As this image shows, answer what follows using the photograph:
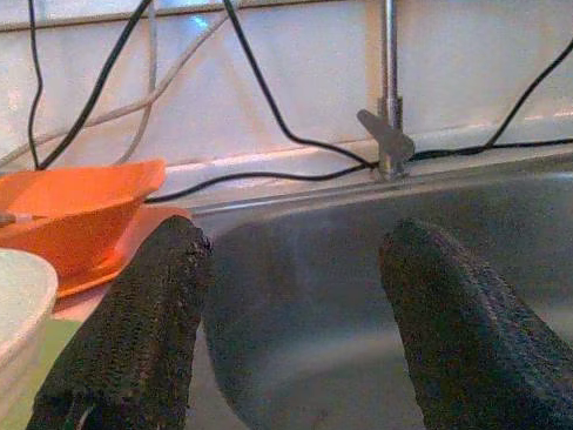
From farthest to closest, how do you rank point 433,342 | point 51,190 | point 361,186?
point 361,186 > point 51,190 > point 433,342

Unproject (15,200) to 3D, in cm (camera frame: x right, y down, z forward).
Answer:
(-23.2, -1.2, 38.9)

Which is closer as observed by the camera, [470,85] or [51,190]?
[51,190]

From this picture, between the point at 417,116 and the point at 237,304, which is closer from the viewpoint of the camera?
the point at 237,304

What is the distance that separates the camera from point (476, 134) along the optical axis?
23.08 inches

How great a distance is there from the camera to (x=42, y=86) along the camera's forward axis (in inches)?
18.19

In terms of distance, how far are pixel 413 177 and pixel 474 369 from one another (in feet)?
1.518

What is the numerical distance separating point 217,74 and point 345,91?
146mm

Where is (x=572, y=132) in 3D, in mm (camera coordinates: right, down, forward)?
(355, -103, 605)

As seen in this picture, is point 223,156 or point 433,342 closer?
point 433,342

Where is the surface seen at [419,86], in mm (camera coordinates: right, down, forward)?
(156, -151, 562)

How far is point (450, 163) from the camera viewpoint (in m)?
0.558

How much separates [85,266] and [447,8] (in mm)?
474

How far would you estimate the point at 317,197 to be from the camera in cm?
48.5

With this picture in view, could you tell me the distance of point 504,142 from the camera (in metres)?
0.592

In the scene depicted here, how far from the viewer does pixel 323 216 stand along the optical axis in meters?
0.475

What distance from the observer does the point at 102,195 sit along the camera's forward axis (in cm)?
39.7

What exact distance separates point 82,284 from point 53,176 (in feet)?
0.503

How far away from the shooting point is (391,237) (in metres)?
0.104

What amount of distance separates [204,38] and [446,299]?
412 mm

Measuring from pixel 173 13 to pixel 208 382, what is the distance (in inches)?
15.23

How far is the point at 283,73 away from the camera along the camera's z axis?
516mm

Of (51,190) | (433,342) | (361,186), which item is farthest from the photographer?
(361,186)
